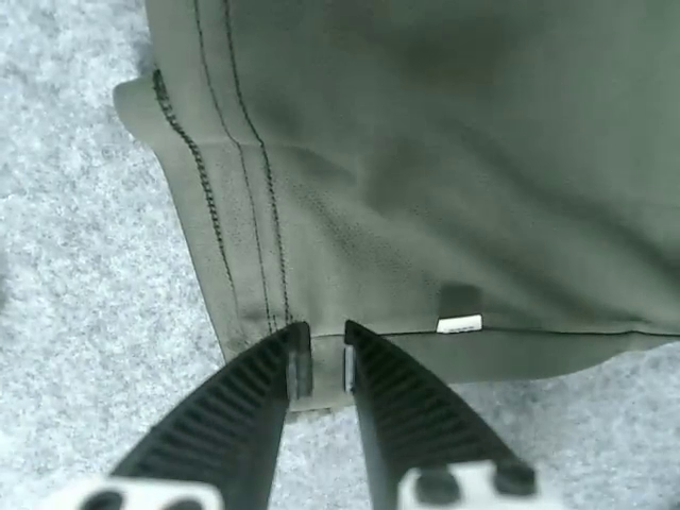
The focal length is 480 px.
depth from camera for pixel x=154, y=187
Use centimeters. Tell me briefly.
15.9 centimeters, roughly.
Depth reading at pixel x=150, y=390 (centimeters)? Tell me briefly.
Looks like 20.1 centimeters.
Compare the depth of pixel x=94, y=472 and pixel x=431, y=44. Which is farther? Tell me briefly.
Pixel x=94, y=472 is farther.
Find the distance between pixel x=185, y=142 and the camera. Use centimeters. Tell me briefly.
Its depth is about 15.1 centimeters.
